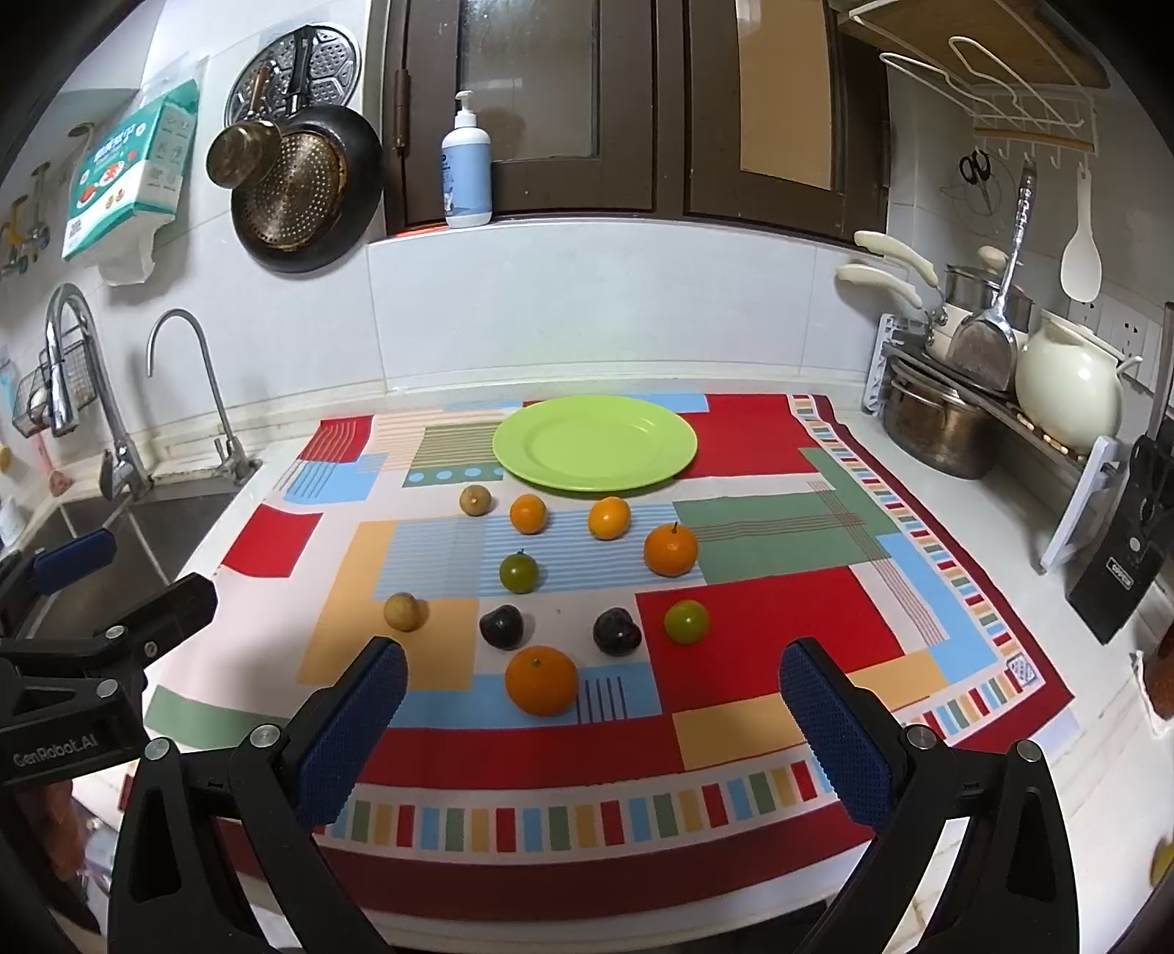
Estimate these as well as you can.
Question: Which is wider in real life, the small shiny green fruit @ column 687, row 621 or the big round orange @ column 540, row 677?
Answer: big round orange

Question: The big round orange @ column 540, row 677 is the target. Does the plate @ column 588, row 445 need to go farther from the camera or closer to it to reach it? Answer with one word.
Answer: closer

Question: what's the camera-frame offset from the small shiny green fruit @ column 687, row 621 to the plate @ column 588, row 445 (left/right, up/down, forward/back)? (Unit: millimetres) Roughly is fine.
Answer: 64 to the left / 138 up / 222 forward

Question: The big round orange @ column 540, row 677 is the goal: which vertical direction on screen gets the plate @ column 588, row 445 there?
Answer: down

